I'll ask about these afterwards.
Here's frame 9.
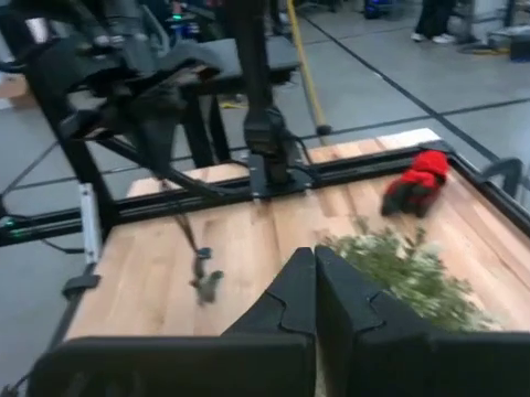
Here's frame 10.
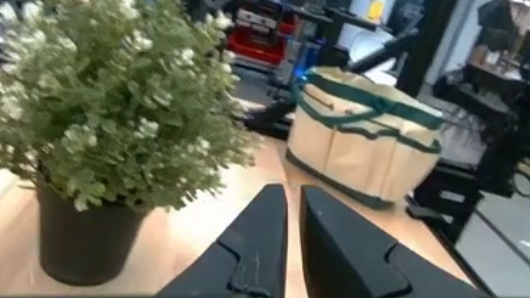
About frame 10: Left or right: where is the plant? left
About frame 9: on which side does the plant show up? right
